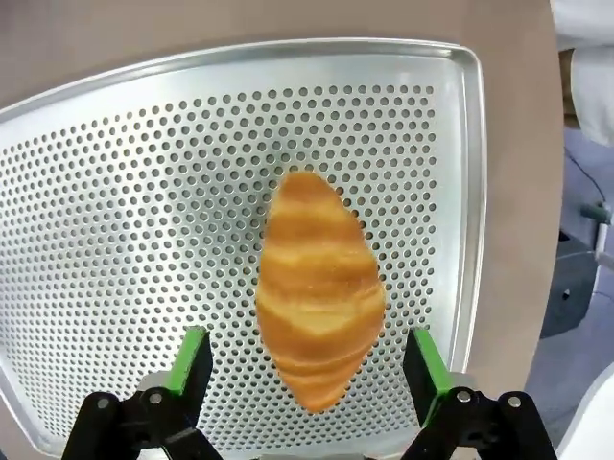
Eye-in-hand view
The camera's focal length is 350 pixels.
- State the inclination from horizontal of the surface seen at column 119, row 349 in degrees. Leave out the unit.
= 1
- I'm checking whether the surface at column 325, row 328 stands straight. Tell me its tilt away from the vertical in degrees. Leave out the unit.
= 86
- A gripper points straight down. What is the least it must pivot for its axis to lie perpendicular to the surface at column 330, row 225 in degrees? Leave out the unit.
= 27
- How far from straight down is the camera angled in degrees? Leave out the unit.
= 16
